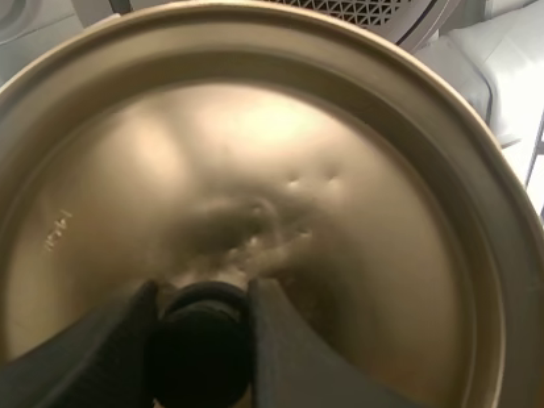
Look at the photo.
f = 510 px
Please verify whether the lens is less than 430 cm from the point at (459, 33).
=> Yes.
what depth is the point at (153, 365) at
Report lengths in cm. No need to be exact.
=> 12
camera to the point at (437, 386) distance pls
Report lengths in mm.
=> 151
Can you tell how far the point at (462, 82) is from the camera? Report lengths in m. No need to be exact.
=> 1.71
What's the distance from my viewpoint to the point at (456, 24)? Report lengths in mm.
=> 1776
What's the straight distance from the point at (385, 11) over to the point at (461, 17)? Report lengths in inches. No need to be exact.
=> 35
